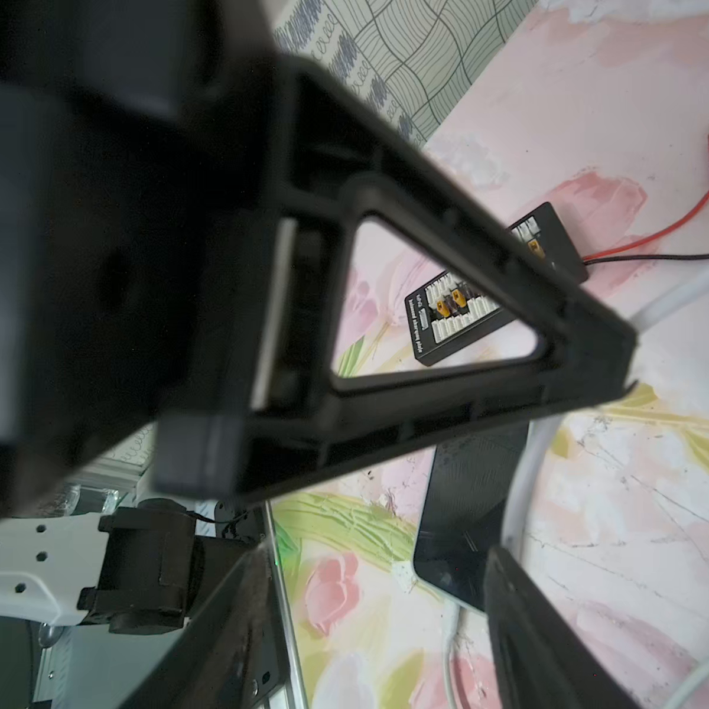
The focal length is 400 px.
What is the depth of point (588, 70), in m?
0.354
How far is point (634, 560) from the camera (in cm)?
21.1
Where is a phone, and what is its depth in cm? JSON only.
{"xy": [472, 537], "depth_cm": 26.1}
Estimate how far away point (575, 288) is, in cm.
7.3
